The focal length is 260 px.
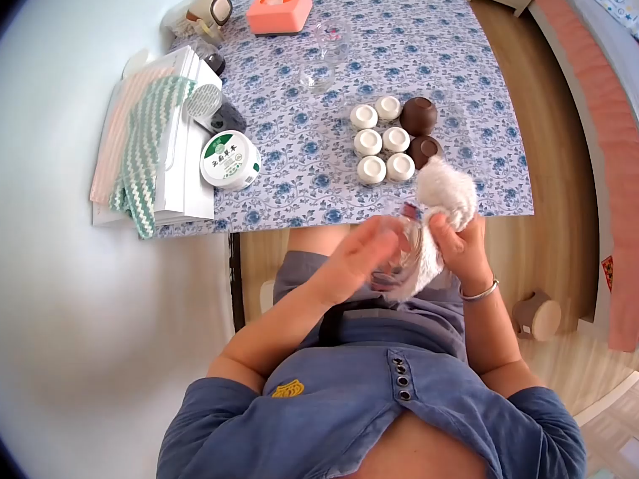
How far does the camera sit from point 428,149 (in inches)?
14.11

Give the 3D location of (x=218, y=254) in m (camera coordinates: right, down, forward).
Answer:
(-0.374, 0.054, 0.900)

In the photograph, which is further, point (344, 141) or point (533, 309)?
point (533, 309)

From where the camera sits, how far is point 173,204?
0.320 m

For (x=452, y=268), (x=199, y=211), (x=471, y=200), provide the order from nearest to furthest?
(x=471, y=200)
(x=452, y=268)
(x=199, y=211)

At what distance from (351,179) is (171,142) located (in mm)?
284

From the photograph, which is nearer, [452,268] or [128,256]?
[452,268]

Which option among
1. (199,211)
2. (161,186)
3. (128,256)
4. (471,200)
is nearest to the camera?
(471,200)

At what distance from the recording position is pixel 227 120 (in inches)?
15.56

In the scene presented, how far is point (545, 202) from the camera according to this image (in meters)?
1.004

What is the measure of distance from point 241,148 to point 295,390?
0.341 metres

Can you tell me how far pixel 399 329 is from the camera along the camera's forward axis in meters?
0.346

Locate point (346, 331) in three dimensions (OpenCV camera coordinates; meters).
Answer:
(0.037, 0.131, 0.351)

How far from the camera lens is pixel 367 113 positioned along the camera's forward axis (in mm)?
367

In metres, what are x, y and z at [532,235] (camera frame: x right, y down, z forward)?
(1.074, -0.017, 0.984)

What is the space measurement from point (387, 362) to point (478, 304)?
0.134 metres

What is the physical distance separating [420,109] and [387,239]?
0.253 metres

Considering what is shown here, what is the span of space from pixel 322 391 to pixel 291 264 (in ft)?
0.944

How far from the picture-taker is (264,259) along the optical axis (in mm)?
1040

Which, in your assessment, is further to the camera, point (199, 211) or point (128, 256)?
point (128, 256)

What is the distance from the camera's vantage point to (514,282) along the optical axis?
3.246 ft

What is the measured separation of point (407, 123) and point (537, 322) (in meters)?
1.066

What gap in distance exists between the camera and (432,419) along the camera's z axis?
0.147 meters
